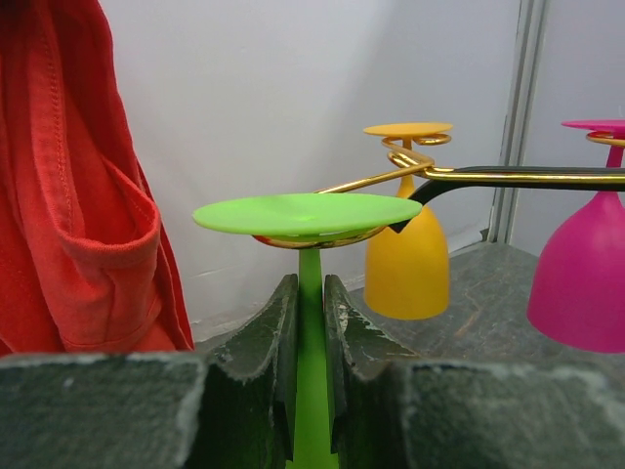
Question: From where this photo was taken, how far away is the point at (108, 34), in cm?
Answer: 13.8

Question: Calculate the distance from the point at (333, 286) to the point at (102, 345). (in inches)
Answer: 4.0

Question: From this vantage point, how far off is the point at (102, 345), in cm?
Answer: 15.5

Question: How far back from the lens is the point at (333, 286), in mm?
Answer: 128

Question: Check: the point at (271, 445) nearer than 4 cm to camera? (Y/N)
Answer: N

